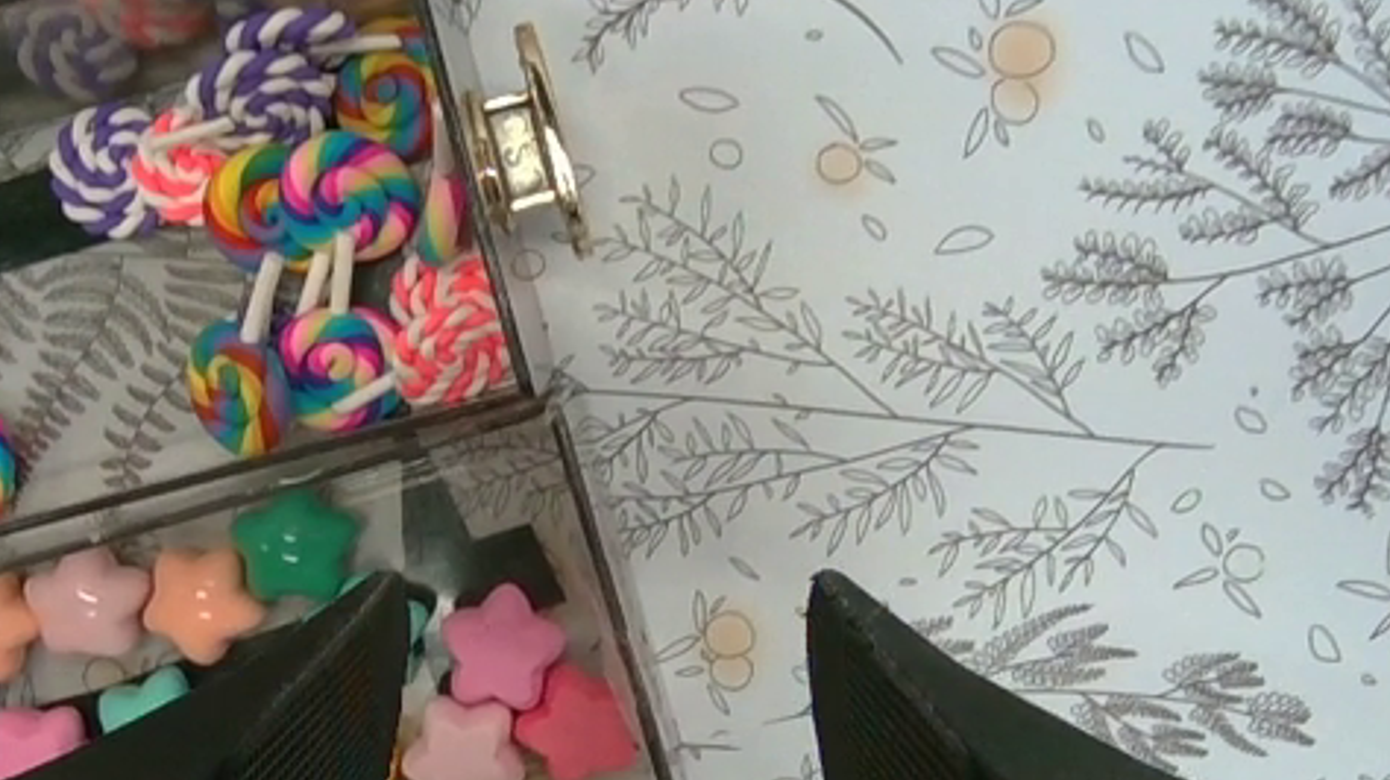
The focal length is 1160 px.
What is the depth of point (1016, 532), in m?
0.234
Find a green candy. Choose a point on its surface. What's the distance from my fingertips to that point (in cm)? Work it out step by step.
Where the fingertips would meet: at (603, 598), depth ~ 14.9 cm
Green candy: at (297, 541), depth ~ 22.2 cm
Ahead = object depth - fingertip depth = 22.2 - 14.9 = 7.3 cm
Right of the fingertips ~ -6.0 cm
Down from the fingertips ~ -0.2 cm
Distance = sqrt(ahead**2 + right**2 + down**2) = sqrt(7.3**2 + (-6.0)**2 + (-0.2)**2) = 9.5 cm
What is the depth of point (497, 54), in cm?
22.8
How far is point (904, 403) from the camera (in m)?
0.233
